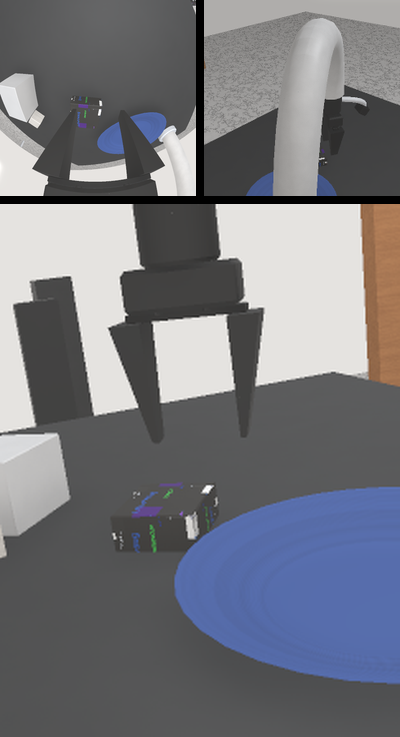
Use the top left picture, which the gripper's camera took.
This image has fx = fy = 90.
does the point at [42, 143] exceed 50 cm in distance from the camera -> no
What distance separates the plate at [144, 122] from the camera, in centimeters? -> 23.1 cm
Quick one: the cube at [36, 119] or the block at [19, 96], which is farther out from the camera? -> the cube
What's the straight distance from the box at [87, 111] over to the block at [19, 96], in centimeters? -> 12.7 cm
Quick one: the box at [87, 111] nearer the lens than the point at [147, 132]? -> yes
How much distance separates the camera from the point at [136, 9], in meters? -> 0.089 m
